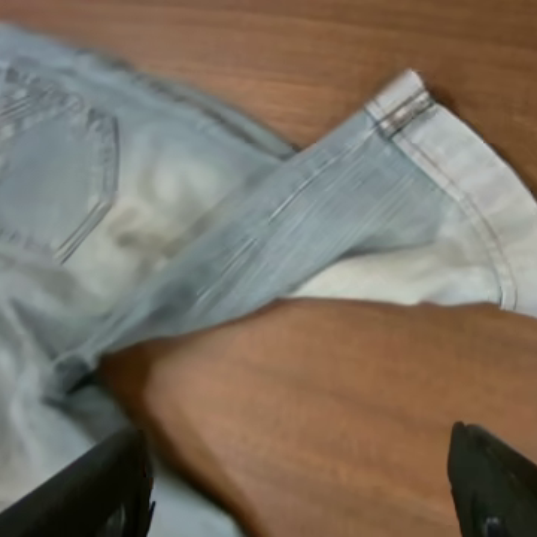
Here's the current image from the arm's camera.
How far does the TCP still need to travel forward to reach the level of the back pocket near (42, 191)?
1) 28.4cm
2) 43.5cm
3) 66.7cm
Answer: 1
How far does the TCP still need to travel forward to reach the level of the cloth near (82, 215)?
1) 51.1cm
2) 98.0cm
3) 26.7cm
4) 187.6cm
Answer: 3
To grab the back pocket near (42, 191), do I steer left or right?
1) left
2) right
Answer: 1
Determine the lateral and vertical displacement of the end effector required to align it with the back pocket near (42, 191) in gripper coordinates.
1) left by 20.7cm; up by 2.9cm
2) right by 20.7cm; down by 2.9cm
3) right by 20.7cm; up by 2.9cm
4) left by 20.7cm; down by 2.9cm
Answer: 4
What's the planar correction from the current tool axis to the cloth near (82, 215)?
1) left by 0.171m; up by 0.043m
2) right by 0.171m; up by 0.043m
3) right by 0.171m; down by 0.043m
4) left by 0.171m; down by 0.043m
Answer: 4
